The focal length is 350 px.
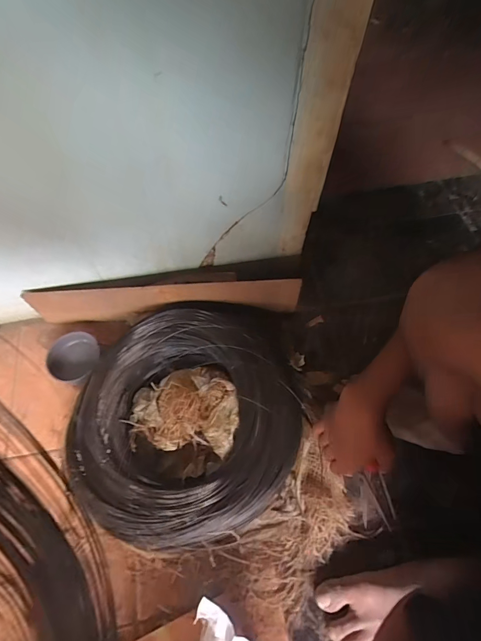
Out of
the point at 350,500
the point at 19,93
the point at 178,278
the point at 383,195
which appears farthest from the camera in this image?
the point at 383,195

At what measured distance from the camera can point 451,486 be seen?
1.811 ft

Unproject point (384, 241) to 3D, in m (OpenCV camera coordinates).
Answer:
(0.346, -0.190, 0.835)

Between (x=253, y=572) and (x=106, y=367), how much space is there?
389 millimetres

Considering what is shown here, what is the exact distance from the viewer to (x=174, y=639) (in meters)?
0.467

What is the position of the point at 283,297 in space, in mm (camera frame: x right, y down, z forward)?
(79, -42, 646)

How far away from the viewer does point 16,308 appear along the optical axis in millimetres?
654

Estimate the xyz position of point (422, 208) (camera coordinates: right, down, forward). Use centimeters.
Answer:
(46.4, -28.5, 88.5)

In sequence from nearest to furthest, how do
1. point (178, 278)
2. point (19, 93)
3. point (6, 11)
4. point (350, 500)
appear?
point (6, 11), point (19, 93), point (350, 500), point (178, 278)

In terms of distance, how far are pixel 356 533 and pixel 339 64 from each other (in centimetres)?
66.0

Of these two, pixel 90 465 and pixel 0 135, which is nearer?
pixel 0 135

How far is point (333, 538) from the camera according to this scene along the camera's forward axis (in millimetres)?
532

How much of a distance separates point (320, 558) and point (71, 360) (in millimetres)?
537

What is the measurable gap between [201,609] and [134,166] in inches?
22.99

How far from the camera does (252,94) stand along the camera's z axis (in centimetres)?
39.0

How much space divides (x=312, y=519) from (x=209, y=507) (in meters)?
0.164

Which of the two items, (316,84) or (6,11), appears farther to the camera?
(316,84)

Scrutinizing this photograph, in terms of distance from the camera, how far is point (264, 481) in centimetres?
50.3

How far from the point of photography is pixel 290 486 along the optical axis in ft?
1.807

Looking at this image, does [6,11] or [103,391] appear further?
[103,391]

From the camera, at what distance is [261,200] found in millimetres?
545

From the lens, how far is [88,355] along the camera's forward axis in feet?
2.186

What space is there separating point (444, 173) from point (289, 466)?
1.032m
